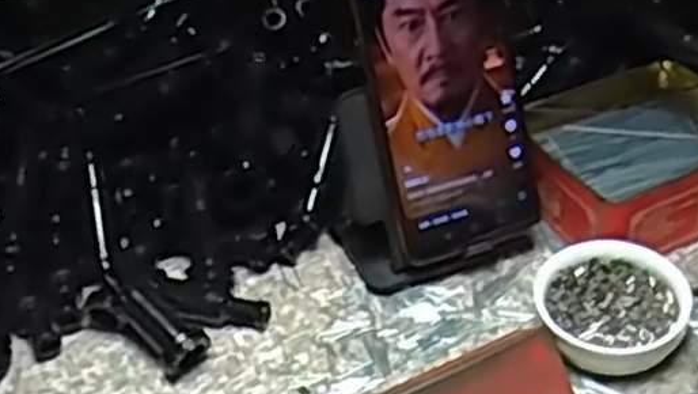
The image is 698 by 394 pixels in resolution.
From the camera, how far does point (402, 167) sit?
488 mm

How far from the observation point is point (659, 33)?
566 mm

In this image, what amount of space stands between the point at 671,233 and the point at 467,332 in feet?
0.401

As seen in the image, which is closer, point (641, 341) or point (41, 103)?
point (641, 341)

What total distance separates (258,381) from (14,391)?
0.380ft

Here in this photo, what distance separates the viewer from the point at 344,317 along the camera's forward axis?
501 mm

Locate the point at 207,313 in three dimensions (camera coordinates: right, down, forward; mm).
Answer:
(-71, 58, 501)

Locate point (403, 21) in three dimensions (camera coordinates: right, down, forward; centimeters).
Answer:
(2.7, -8.5, 47.4)

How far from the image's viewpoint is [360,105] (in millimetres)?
485

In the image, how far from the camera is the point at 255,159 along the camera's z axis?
543 mm

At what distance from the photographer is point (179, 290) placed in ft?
1.673

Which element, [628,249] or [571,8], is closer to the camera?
[628,249]

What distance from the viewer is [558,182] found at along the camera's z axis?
510 mm

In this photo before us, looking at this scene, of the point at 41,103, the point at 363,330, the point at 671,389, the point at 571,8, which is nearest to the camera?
the point at 671,389

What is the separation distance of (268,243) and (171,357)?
0.308 ft

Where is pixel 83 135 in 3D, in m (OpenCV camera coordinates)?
(-0.143, -0.034, 0.546)

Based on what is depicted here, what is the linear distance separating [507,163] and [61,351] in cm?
24.2

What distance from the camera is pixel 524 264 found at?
1.719 feet

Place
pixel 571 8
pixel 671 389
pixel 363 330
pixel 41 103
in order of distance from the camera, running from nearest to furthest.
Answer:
pixel 671 389
pixel 363 330
pixel 41 103
pixel 571 8

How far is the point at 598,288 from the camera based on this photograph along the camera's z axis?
480 mm

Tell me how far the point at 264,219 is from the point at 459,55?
0.140 metres

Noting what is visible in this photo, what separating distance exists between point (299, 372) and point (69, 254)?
0.478 feet

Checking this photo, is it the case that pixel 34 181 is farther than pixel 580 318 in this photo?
Yes
